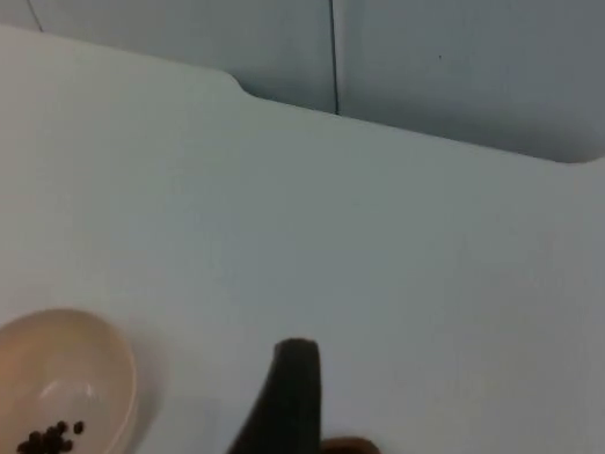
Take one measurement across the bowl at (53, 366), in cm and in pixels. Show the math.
Real span ≈ 9.5 cm
Edge pixels: (36, 313), (36, 430)
Span in the image = 430 − 313 = 117 px
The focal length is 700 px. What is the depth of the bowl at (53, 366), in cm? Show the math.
Depth = focal length × real span / span in the image = 700 × 9.5 / 117 = 56.8 cm
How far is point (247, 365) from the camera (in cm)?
58.6
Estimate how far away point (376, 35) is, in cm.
68.6
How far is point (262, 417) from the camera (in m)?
0.090
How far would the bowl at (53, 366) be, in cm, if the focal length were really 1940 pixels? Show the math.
Depth = focal length × real span / span in the image = 1940 × 9.5 / 117 = 157.5 cm
